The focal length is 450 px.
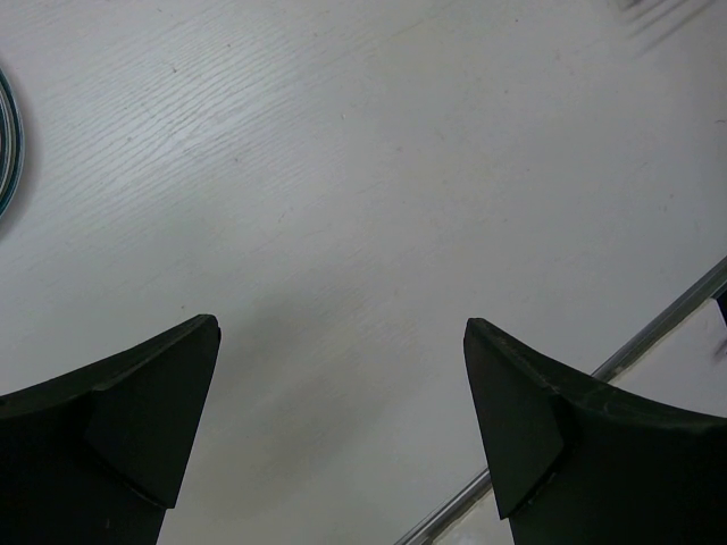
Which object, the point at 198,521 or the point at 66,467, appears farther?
the point at 198,521

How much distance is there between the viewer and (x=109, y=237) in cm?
31.2

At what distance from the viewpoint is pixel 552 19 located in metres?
0.402

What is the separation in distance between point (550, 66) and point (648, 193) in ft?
0.569

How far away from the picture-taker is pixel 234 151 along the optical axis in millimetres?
331

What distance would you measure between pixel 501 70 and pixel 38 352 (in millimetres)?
429

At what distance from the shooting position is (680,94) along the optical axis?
0.458 metres

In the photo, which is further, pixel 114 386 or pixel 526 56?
pixel 526 56

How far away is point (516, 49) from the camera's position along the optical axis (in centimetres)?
39.4

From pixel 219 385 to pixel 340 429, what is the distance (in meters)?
0.110

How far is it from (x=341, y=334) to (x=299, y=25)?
24.3 centimetres

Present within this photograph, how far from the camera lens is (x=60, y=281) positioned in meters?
0.305

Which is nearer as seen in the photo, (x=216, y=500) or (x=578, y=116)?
(x=216, y=500)

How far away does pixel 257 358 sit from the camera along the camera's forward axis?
354 millimetres

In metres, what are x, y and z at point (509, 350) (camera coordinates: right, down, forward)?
(0.038, 0.018, 0.110)

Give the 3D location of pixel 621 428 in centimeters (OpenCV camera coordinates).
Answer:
(3.6, 2.1, 6.0)

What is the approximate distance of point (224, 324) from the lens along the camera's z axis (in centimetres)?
34.3
